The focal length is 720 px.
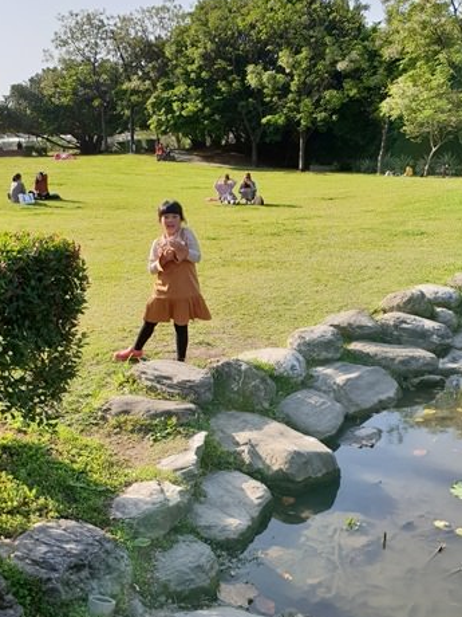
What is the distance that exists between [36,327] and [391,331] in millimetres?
4931

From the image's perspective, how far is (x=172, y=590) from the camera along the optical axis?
3.96 m

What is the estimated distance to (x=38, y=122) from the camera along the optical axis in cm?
5148

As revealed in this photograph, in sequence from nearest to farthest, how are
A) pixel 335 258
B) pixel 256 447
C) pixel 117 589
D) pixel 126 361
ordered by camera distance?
pixel 117 589 → pixel 256 447 → pixel 126 361 → pixel 335 258

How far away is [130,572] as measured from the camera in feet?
12.6

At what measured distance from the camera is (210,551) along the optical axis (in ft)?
14.0

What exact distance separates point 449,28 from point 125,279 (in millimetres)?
25595

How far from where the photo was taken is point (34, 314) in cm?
440

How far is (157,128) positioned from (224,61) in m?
5.53

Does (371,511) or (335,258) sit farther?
(335,258)

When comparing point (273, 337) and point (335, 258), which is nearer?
point (273, 337)

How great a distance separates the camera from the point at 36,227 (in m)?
16.6

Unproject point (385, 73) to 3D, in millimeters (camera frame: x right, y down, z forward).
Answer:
(7836, -11948, 37879)

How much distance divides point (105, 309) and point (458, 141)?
32099 mm

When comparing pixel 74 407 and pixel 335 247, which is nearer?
pixel 74 407

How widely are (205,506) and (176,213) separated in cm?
291

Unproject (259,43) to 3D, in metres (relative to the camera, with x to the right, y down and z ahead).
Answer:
(1.54, -14.61, 41.01)

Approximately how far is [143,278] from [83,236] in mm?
4974

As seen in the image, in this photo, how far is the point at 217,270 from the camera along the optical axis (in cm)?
1183

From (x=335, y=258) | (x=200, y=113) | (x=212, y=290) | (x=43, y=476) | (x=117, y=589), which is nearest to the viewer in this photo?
(x=117, y=589)

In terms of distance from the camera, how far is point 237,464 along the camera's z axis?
5.36 m

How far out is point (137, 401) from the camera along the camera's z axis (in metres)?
5.73

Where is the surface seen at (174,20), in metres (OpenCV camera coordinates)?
(-3.83, -19.38, 50.01)
